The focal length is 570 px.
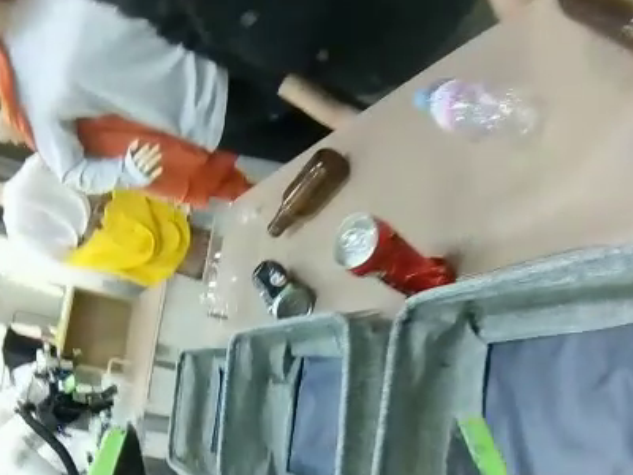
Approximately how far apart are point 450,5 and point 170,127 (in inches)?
30.87

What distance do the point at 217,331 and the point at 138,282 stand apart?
6.008 feet

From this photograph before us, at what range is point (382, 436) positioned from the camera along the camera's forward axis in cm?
44.5

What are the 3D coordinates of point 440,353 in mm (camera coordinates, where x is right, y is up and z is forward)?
(109, -100, 486)

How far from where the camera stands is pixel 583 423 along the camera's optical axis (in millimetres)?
363

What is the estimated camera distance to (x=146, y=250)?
2.724 metres

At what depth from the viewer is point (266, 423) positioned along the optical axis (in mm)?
749

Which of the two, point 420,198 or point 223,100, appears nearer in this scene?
point 420,198

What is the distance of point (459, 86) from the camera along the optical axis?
55.0cm

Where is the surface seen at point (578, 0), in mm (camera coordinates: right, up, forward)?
(228, 207, 435)

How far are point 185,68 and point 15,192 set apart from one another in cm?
152.1

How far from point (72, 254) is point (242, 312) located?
1803 millimetres

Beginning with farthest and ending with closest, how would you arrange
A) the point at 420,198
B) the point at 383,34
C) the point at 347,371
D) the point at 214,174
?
the point at 214,174 > the point at 383,34 > the point at 420,198 > the point at 347,371

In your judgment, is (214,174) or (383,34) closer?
(383,34)

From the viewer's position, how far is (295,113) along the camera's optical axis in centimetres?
132.3

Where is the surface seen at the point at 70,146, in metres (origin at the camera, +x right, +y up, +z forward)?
(-0.583, 0.226, 1.272)

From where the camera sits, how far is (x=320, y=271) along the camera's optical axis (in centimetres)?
81.8

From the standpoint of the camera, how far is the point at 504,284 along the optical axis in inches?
15.24

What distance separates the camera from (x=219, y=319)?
3.809 ft

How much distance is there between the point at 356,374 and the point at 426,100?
321 mm

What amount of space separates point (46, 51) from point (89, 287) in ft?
6.684

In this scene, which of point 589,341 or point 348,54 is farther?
point 348,54

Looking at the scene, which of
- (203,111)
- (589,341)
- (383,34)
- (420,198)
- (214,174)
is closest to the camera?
(589,341)
